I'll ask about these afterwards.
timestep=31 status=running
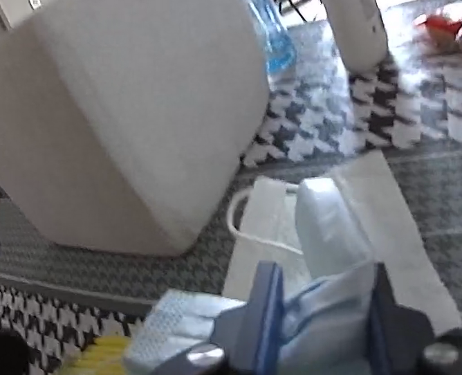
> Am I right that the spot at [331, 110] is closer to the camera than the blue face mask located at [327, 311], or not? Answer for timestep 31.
No
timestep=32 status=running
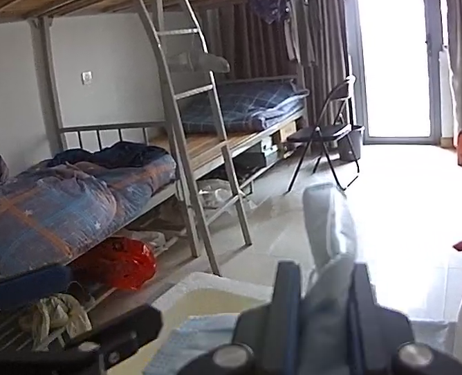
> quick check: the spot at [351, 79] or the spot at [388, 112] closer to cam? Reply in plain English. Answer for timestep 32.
The spot at [351, 79] is nearer.
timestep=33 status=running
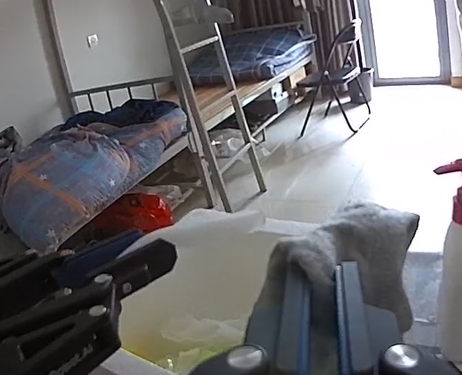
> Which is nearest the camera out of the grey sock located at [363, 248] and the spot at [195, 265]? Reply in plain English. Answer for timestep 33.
I'd say the grey sock located at [363, 248].
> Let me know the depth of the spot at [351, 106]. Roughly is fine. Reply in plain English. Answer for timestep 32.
That's 3.37 m.
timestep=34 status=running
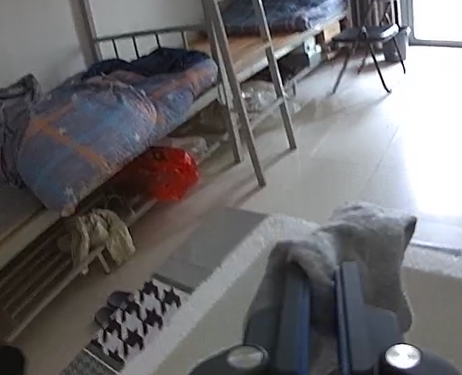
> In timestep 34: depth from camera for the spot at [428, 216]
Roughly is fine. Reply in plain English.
About 1.59 m.
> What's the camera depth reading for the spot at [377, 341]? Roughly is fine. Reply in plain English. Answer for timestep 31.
It's 0.08 m away.
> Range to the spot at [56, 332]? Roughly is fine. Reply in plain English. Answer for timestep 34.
1.45 m or so.
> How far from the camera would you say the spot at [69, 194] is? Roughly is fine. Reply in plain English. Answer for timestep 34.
The spot at [69, 194] sits about 1.27 m away.
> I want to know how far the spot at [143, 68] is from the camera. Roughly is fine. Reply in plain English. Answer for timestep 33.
3.21 m from the camera.
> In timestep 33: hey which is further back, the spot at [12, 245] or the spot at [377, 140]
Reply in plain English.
The spot at [377, 140], it's more distant.
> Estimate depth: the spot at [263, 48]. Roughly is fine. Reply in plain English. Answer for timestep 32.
Looks like 3.88 m.
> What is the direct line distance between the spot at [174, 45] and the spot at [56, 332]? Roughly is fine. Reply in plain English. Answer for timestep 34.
1.90 m or so.
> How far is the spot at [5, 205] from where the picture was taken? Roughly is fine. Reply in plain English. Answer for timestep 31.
Around 0.48 m.
